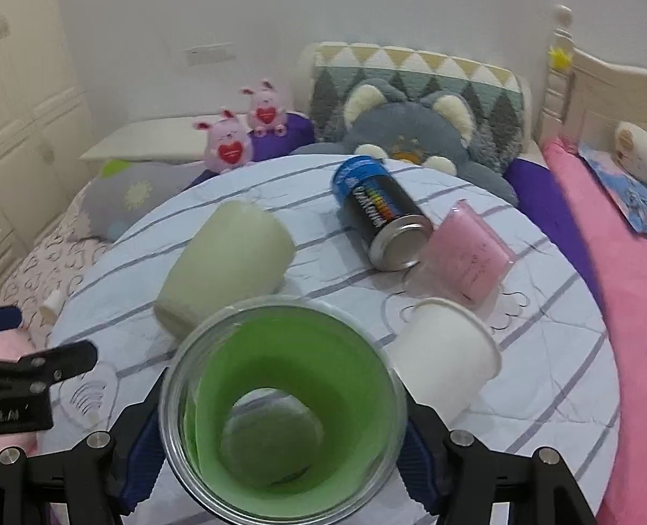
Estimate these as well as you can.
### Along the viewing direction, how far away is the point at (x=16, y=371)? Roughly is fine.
~9 cm

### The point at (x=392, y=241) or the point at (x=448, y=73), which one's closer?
the point at (x=392, y=241)

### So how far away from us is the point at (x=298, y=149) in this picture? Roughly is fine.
~85 cm

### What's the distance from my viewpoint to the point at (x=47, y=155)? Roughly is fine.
~125 cm

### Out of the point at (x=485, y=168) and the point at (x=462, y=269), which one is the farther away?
the point at (x=485, y=168)

